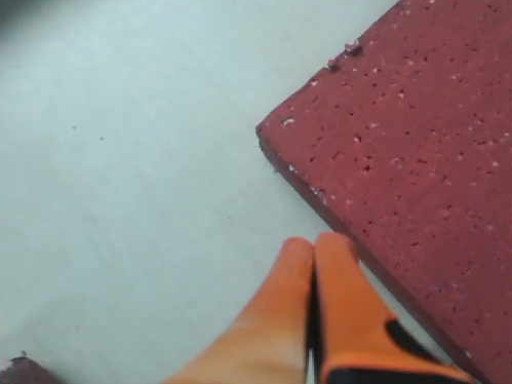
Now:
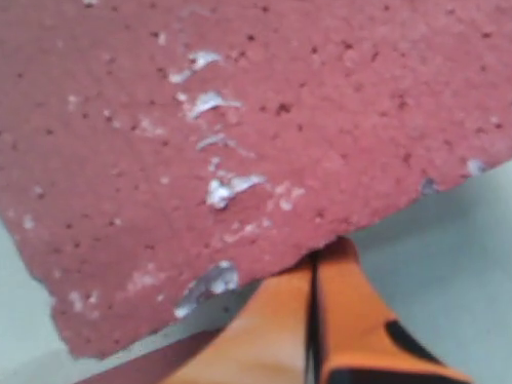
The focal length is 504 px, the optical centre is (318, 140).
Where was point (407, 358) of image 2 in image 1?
on the gripper
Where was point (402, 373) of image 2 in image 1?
on the gripper
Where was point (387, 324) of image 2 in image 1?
on the gripper
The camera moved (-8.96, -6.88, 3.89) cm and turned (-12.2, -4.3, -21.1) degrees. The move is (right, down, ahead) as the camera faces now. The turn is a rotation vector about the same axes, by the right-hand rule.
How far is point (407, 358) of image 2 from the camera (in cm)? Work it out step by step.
Same point in image 1: it moves with the camera, so can't triangulate
Estimated depth ~ 7.0 cm
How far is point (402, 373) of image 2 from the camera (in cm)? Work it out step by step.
Same point in image 1: it moves with the camera, so can't triangulate
Estimated depth ~ 6.6 cm
